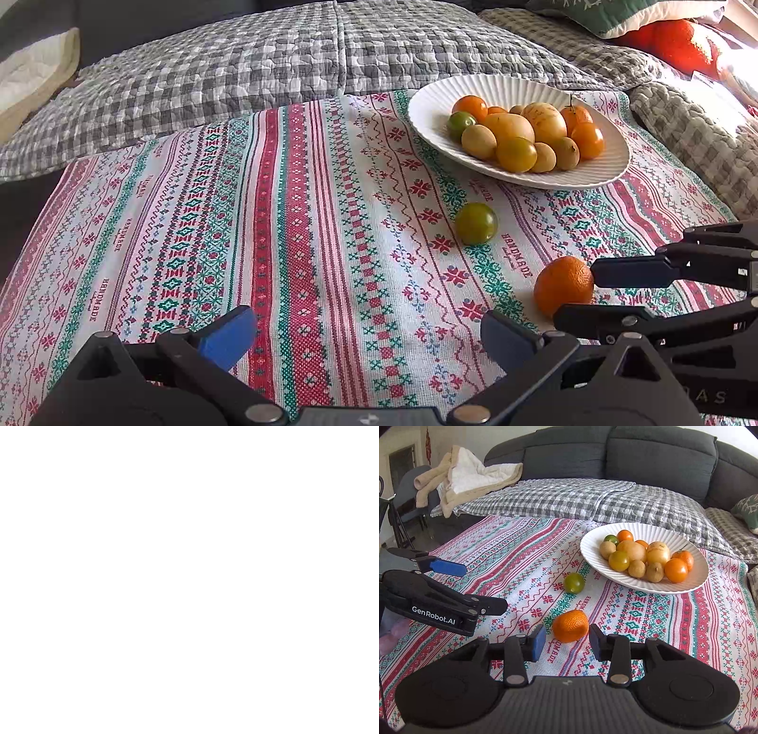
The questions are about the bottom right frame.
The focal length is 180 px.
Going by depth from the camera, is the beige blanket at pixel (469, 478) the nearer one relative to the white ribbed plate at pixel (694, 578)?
Nope.

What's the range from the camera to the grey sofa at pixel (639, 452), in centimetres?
62.2 cm.

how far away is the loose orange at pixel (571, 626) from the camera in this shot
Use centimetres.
15.9 cm.

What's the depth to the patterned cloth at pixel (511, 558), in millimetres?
313 mm.

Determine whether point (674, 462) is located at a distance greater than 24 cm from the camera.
Yep.

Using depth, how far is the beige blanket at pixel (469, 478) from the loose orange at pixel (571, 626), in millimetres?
1281 mm.

